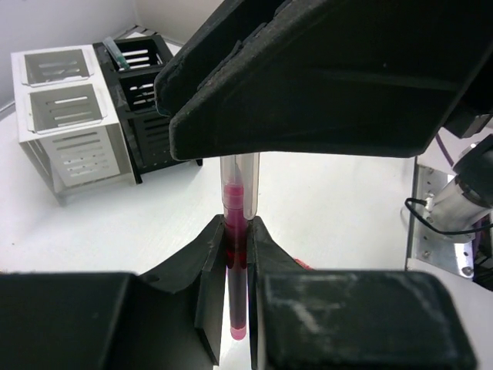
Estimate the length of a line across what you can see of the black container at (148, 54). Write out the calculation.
Real size ≈ 21.0 cm
Edge pixels: (129, 39), (169, 165)
Apparent size = √((169 − 129)² + (165 − 39)²) = 132 px
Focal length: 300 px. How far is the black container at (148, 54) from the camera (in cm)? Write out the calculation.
Depth = focal length × real size ÷ apparent size = 300 × 21.0 ÷ 132 = 47.7 cm
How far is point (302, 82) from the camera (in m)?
0.07
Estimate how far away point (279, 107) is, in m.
0.07
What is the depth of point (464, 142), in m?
0.62
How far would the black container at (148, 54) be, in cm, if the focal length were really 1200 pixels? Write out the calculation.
Depth = focal length × real size ÷ apparent size = 1200 × 21.0 ÷ 132 = 190.9 cm
